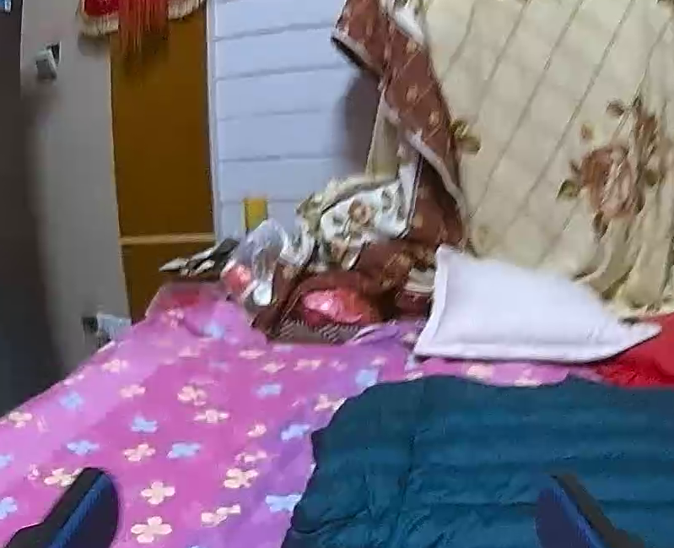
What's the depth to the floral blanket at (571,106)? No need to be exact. 1071mm
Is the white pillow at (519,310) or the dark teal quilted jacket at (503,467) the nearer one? the dark teal quilted jacket
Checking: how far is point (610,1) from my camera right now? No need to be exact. 988mm
